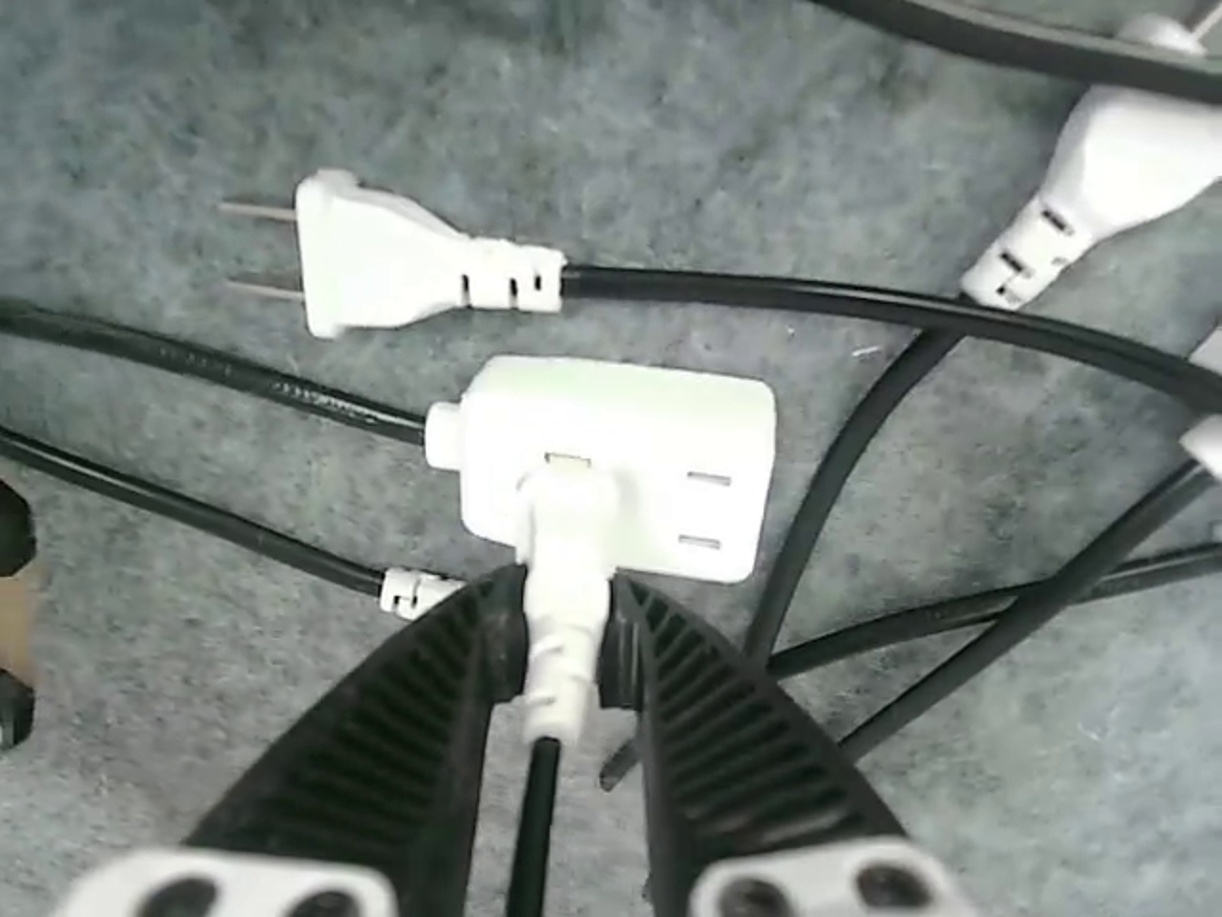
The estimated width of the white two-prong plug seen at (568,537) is 0.5 in.
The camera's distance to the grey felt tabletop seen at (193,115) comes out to 5.3 in.
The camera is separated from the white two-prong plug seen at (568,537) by 5.1 in.
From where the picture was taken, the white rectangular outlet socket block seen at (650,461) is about 5.5 in away.
